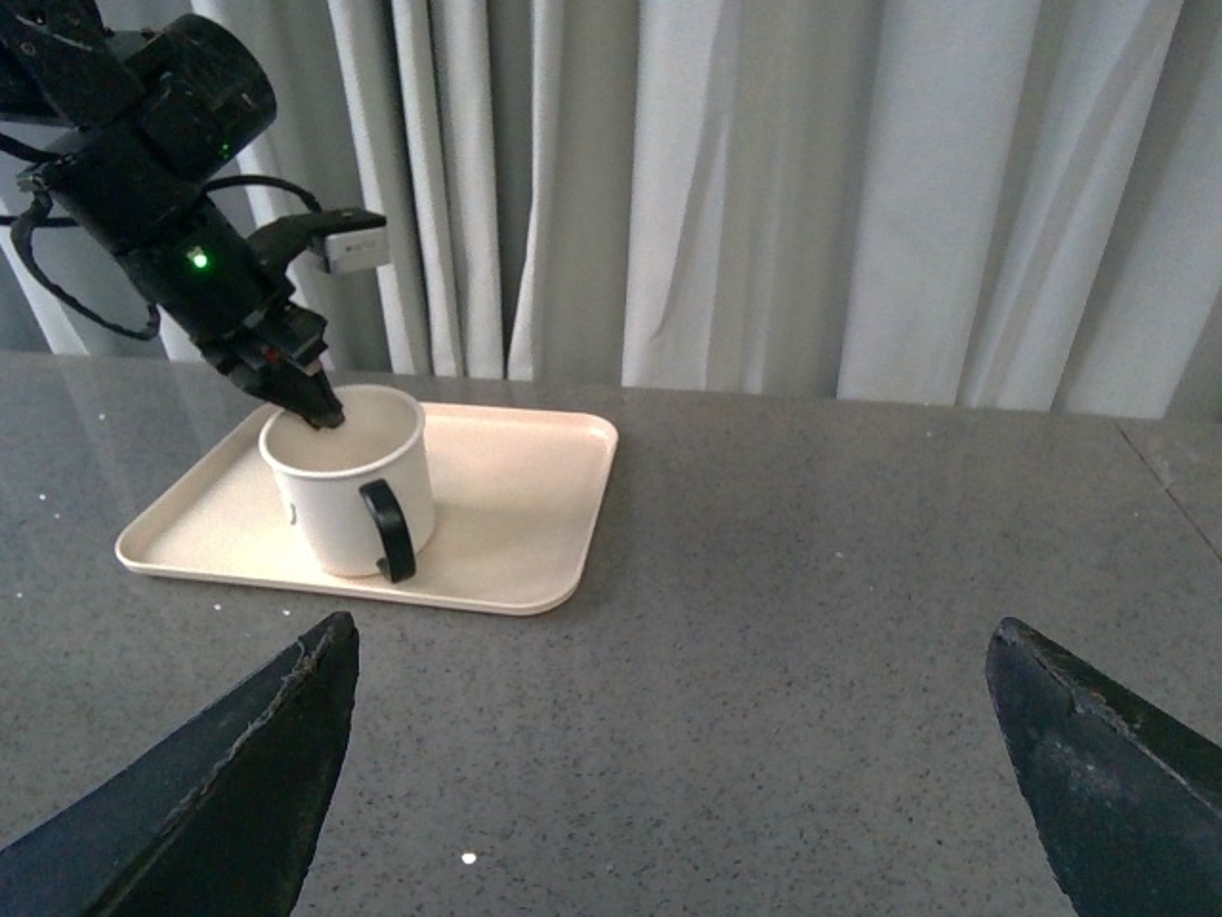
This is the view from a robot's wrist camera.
(1) How far is the mug from where the picture was taken in centimetres? Answer in a sentence.
Solution: I'd estimate 43.0 cm.
(2) The mug less wide than 20 cm?
Solution: Yes.
